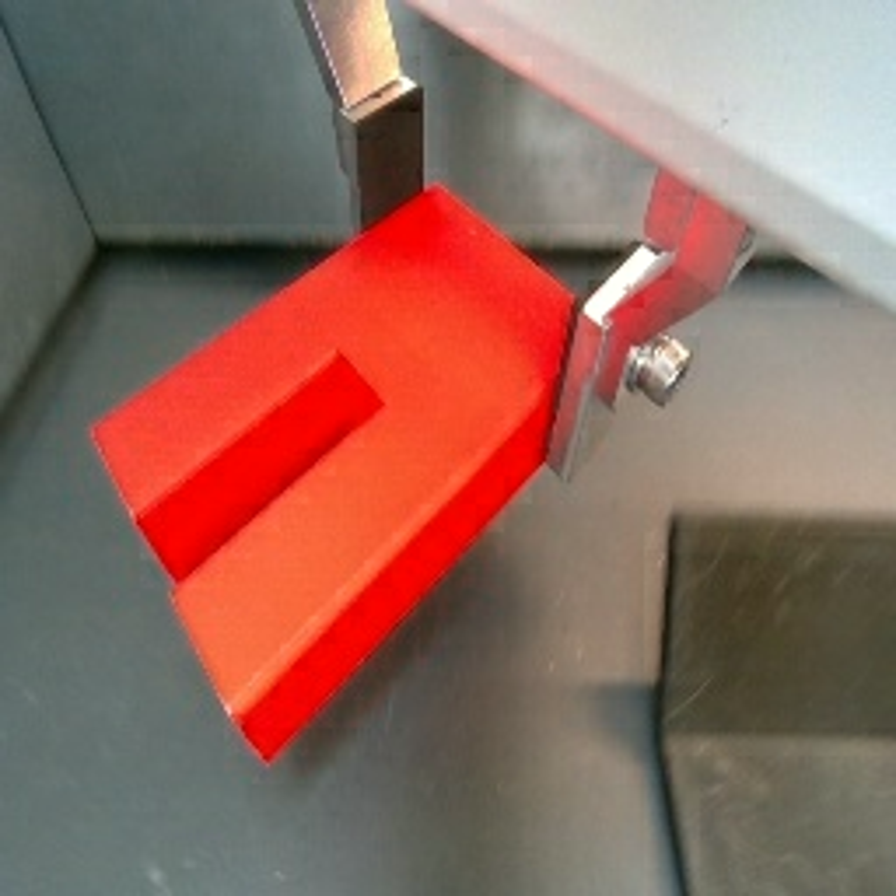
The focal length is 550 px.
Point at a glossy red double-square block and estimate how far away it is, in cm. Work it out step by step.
Position in the image: (295, 488)
Opposite edges: (176, 600), (520, 256)
Size in pixels = √((520 − 176)² + (600 − 256)²) = 486 px
Real size ≈ 10.7 cm
Depth = focal length × real size ÷ size in pixels = 550 × 10.7 ÷ 486 = 12.1 cm
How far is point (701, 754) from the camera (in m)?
0.128
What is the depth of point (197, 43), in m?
0.224
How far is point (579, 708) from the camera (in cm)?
14.1
